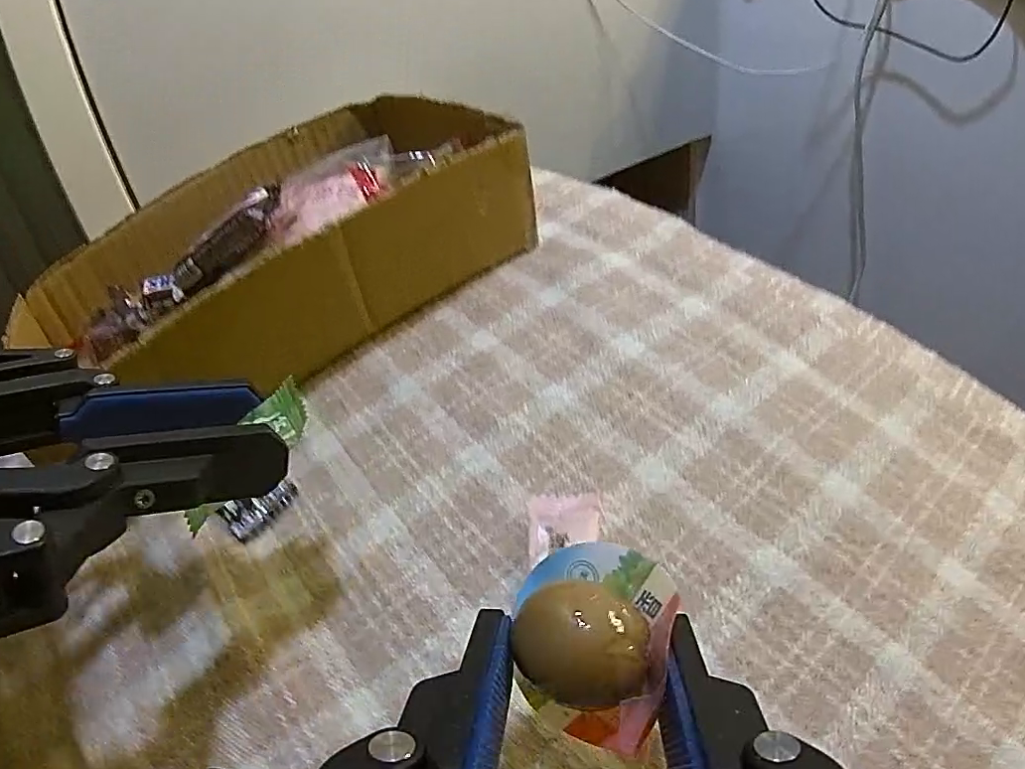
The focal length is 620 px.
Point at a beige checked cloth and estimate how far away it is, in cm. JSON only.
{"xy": [927, 585], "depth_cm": 16.7}
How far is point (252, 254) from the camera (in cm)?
25.3
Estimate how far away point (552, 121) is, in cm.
52.8
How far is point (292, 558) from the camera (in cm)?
19.1
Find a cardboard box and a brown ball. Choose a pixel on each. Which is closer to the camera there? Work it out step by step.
Cardboard box: pixel (264, 325), depth ≈ 21.1 cm
Brown ball: pixel (579, 644), depth ≈ 10.8 cm
Compare the depths: 10.8 < 21.1
Closer: brown ball
